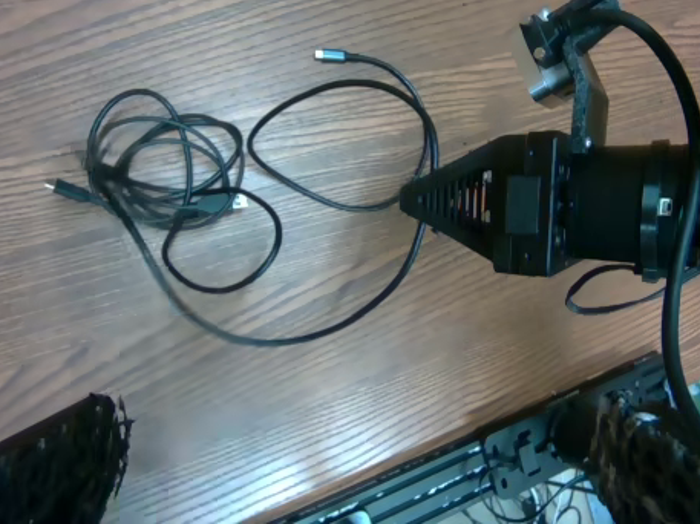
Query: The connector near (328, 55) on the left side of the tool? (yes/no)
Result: yes
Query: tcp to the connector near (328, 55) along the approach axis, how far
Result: 43.5 cm
